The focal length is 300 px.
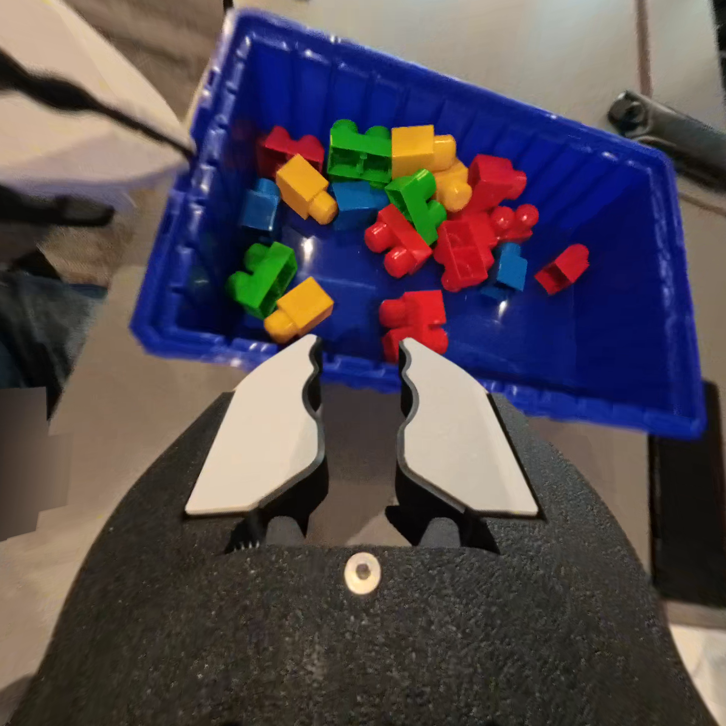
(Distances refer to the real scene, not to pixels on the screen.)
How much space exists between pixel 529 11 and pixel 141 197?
2.030 ft

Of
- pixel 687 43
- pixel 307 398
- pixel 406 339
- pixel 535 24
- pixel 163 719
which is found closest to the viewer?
pixel 163 719

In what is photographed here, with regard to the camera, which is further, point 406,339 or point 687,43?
point 687,43

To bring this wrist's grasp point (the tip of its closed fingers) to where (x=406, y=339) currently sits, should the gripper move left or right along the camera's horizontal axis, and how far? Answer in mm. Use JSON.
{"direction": "right", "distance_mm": 18}

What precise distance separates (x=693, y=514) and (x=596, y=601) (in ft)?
1.54

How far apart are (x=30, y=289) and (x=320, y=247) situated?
0.33 meters

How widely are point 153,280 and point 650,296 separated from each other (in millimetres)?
406

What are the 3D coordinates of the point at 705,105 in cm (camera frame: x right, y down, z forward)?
(56.9, -42.8, 50.6)

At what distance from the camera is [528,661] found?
0.131 ft

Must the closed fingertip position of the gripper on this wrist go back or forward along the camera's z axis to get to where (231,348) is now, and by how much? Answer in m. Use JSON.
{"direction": "forward", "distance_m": 0.038}

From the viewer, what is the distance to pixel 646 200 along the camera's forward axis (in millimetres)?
303

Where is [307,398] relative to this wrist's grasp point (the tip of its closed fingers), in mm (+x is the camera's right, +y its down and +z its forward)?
(-16, 21, -52)

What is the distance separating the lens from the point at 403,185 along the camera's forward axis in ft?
0.88

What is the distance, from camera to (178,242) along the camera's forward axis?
0.19m

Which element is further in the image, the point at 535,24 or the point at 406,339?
the point at 535,24

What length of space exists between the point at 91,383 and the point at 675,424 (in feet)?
1.54

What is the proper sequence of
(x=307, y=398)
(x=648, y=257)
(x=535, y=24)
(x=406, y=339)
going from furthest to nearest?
(x=535, y=24) → (x=648, y=257) → (x=406, y=339) → (x=307, y=398)

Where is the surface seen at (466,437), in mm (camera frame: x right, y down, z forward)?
(26, 19, 78)

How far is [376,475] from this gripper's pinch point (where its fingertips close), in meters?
0.18

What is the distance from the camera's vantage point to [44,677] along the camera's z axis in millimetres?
41

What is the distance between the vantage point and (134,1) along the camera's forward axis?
3.977ft

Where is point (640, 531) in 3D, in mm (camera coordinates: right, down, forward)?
(300, 182, 329)

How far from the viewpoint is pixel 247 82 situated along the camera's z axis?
241 millimetres

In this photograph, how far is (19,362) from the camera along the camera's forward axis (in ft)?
1.02

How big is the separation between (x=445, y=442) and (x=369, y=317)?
0.24 metres

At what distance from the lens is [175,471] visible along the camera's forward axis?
6.9 centimetres
